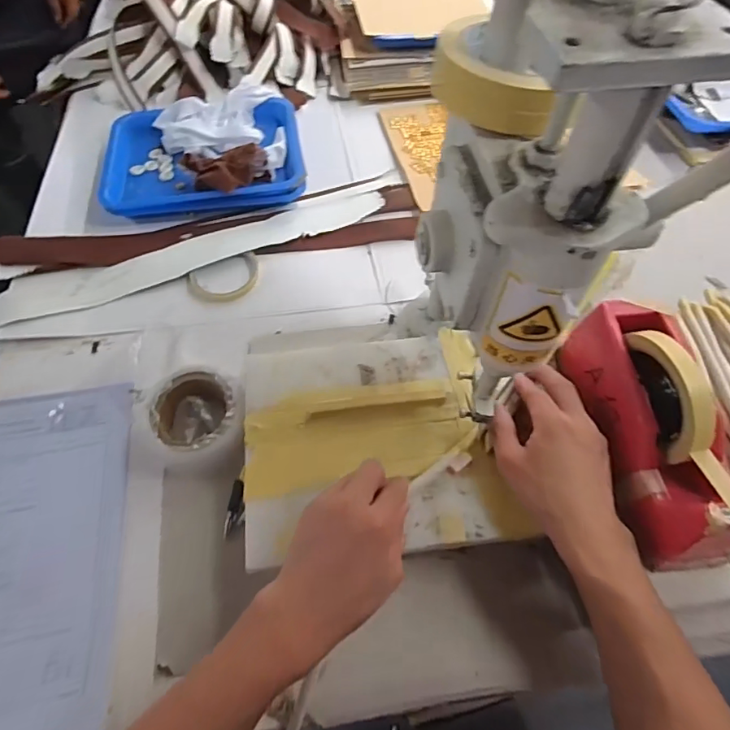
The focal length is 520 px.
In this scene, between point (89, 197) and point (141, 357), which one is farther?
point (89, 197)

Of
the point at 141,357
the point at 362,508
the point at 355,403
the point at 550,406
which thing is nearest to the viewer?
the point at 362,508

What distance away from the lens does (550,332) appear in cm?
33.7

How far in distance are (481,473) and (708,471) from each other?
0.550 feet

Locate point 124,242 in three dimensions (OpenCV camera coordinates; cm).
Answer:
(-32.6, -16.8, 66.3)

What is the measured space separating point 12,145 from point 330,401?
116.5cm

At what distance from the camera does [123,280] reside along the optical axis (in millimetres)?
628

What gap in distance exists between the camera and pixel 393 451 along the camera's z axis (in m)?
0.502

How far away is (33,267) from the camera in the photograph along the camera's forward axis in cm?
61.9

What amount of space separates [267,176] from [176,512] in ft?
1.456

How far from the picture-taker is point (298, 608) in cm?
38.0

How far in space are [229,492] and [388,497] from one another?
0.175 metres

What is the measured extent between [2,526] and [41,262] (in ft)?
1.037

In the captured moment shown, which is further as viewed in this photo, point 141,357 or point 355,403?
point 141,357

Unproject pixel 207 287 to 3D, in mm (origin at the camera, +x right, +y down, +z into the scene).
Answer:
(-199, -101, 631)

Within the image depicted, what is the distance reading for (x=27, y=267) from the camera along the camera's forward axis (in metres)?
0.619

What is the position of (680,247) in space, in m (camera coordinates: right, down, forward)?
(0.468, -0.181, 0.776)

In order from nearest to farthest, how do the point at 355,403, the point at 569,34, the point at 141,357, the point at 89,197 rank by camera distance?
the point at 569,34
the point at 355,403
the point at 141,357
the point at 89,197

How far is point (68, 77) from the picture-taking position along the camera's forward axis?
0.785m

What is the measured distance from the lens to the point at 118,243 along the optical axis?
662 millimetres

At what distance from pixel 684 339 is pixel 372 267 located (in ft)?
1.140

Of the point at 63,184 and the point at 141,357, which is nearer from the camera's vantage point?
the point at 141,357

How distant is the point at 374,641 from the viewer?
1.567 ft
